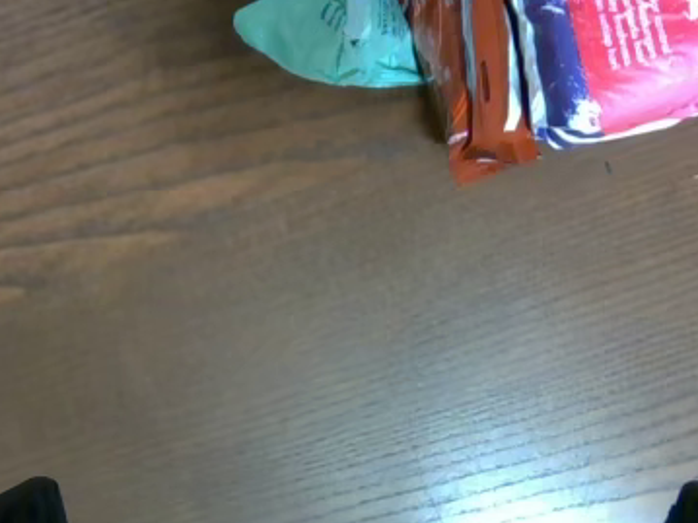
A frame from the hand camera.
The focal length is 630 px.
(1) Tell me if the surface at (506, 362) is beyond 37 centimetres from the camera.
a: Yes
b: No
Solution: b
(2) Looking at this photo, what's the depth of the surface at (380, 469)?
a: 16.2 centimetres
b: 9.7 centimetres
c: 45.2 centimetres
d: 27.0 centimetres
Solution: d
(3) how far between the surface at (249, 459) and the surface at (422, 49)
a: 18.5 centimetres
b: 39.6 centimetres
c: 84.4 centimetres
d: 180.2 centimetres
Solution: a
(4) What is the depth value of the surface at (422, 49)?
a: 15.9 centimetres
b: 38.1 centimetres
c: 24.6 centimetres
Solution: c
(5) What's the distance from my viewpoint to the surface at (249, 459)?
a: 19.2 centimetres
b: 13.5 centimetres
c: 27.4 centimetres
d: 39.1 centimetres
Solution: c
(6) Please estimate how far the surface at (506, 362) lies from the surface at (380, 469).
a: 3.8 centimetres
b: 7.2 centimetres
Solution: b
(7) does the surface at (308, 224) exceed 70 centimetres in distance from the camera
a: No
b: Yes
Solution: a
